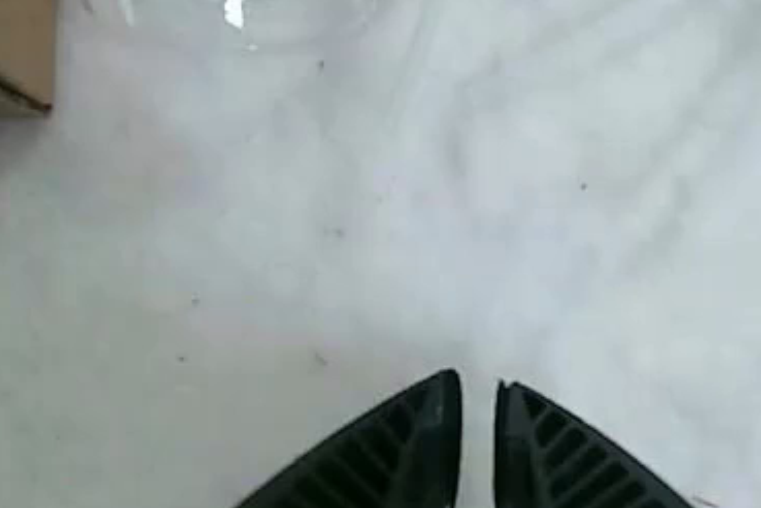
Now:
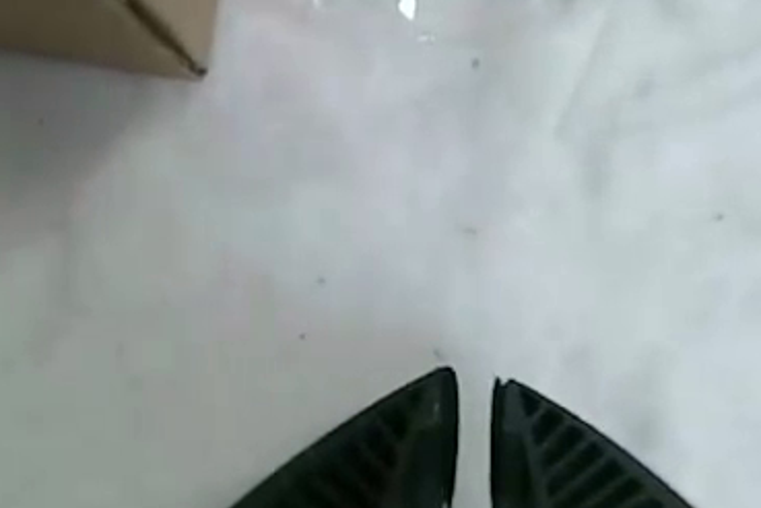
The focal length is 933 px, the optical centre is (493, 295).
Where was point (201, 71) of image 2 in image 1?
[45, 106]
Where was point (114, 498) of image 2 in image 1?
out of view
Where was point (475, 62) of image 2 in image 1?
[322, 62]
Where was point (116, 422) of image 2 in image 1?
[5, 467]
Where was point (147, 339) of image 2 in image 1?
[26, 381]
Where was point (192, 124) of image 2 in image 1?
[45, 160]
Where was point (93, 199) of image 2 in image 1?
out of view
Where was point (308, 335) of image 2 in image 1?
[187, 356]
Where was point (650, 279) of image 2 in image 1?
[524, 257]
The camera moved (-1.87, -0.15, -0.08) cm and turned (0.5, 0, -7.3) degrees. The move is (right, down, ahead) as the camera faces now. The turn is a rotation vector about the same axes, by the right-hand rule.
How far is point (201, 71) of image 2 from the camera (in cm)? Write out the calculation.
Match in image 1: (45, 106)
Lens distortion: small
With the camera's turn undone = (45, 106) rotated by (-0.5, 0, 7.3) degrees = (73, 59)
Shift in x = 73 - 201 = -128 px
Pixels from centre = 73 - 493 = -420 px
Depth = (focal length · move right - pixels from centre · move ahead) / shift = (933 · (-1.87) - (-420) · (-0.08)) / (-128) = (-1744.71 - 33.6) / (-128) = -1778.31 / (-128) = 13.9 cm
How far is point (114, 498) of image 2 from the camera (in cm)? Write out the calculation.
Match in image 1: out of view, so can't triangulate
Estimated depth ≈ 13.9 cm
